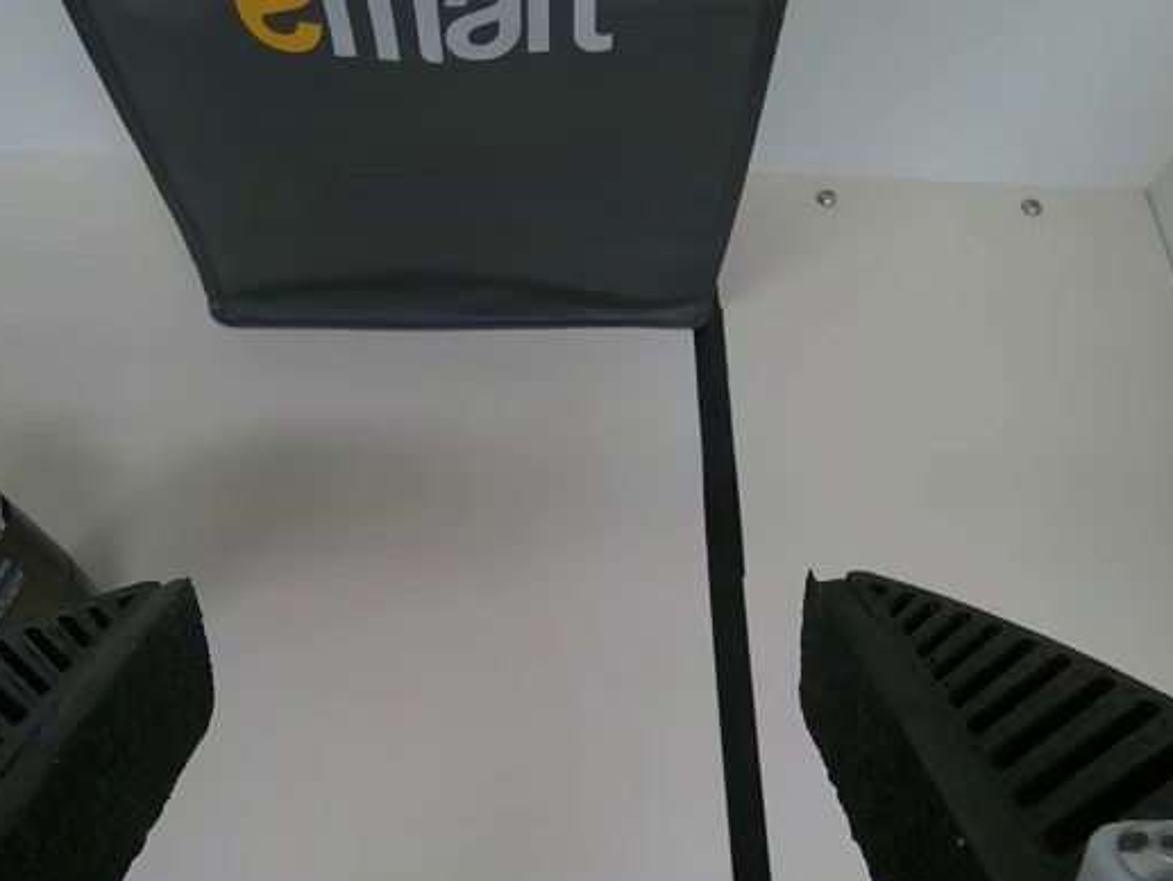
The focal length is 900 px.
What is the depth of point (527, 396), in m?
0.514
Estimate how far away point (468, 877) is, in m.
0.403
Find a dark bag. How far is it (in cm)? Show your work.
Pixel: (368, 160)
Edge pixels: (148, 163), (745, 163)
Size in pixels = 745 - 148 = 597 px
True size ≈ 28.8 cm
Distance from the camera = focal length × true size / size in pixels = 900 × 28.8 / 597 = 43.4 cm
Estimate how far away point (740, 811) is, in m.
0.422
